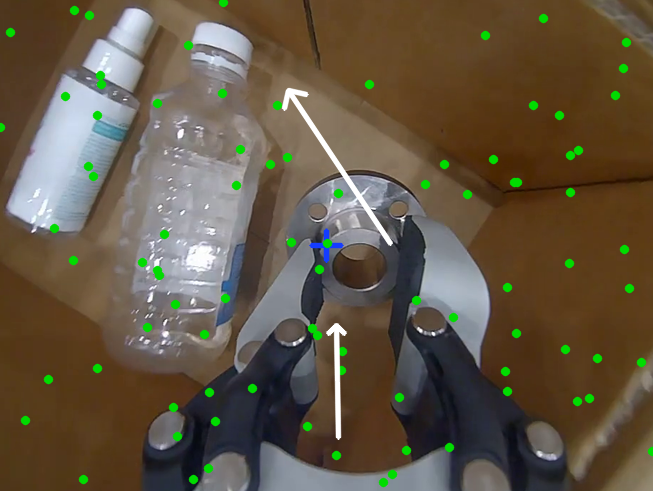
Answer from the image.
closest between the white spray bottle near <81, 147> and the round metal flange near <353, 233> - The round metal flange.
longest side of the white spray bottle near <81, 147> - 0.135 metres.
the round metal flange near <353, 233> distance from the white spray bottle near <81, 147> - 0.169 metres.
